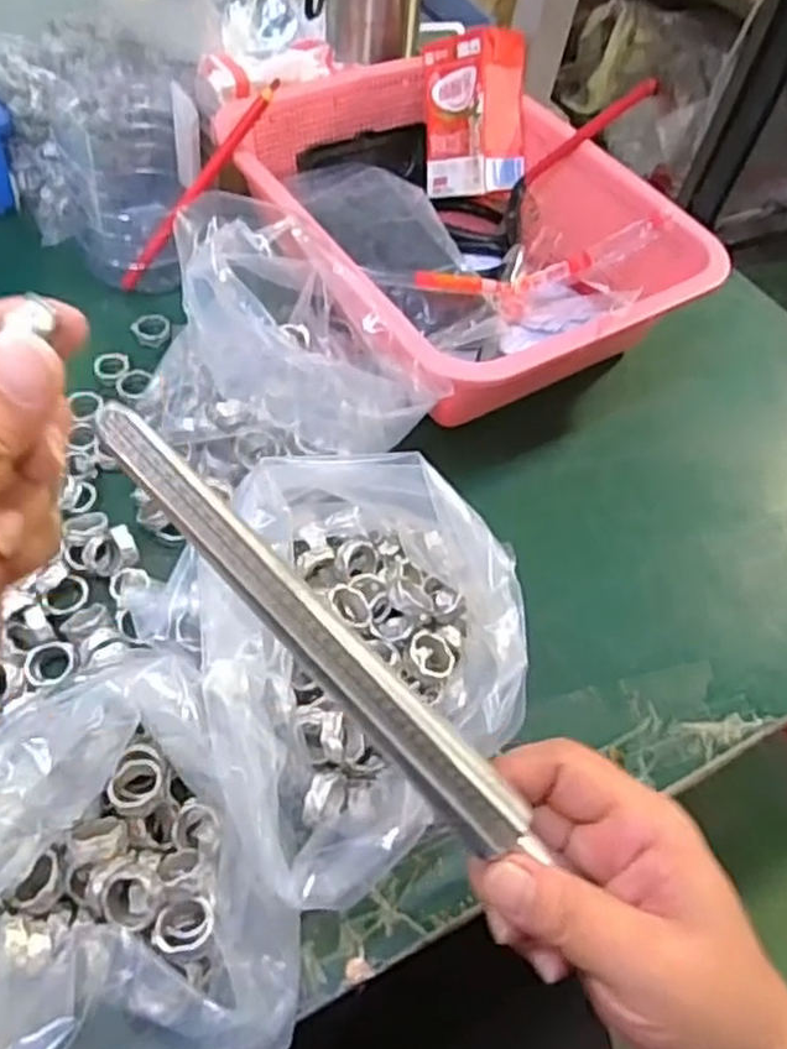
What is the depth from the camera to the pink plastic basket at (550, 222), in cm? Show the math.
Edge pixels: (347, 68), (586, 370)
Real size across the line of sight ≈ 25.3 cm
Size in the image = √((586 − 347)² + (370 − 68)²) = 385 px
Focal length ≈ 830 px
Distance from the camera = focal length × real size ÷ size in the image = 830 × 25.3 ÷ 385 = 54.5 cm
